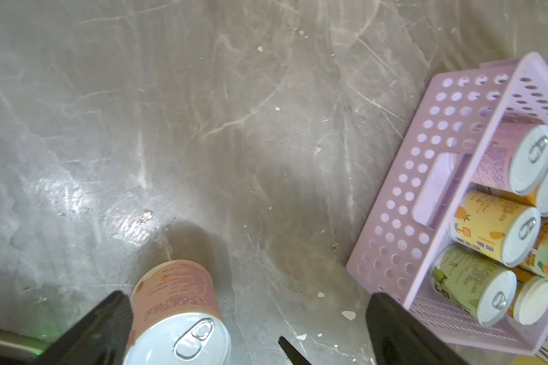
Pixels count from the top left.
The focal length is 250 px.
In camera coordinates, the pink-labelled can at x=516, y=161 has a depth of 27 centimetres.
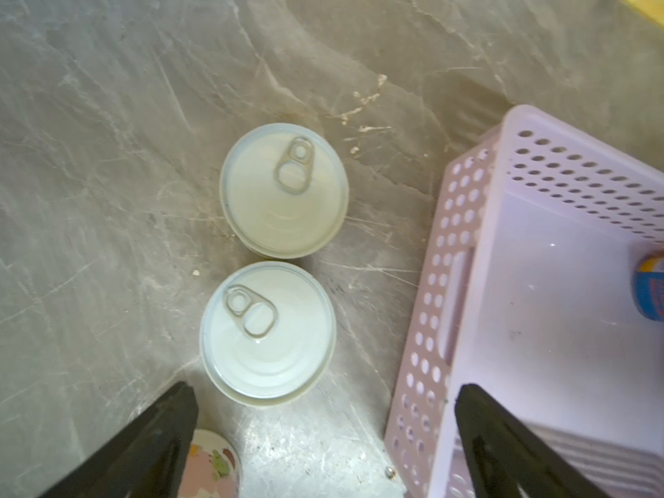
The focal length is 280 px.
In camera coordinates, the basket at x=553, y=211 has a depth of 28 centimetres.
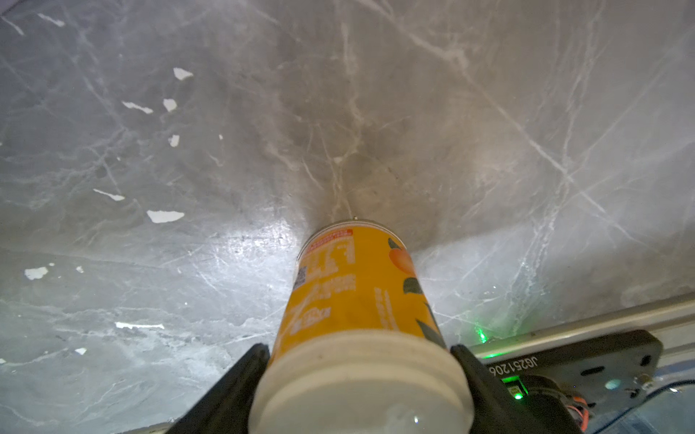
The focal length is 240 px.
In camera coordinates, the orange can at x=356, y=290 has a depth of 8 centimetres.
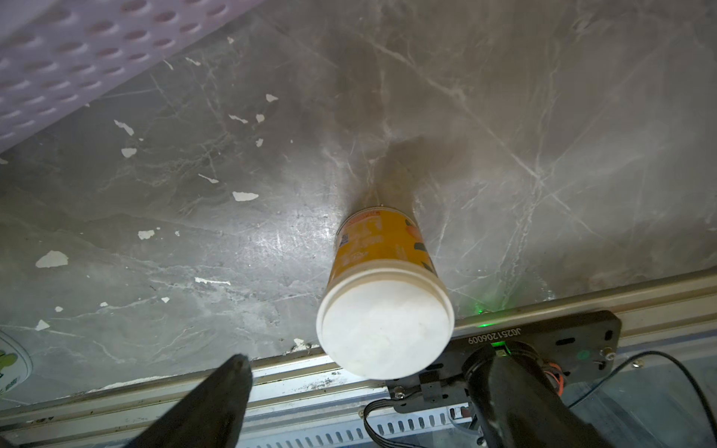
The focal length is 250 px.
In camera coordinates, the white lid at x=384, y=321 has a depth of 12 centimetres.
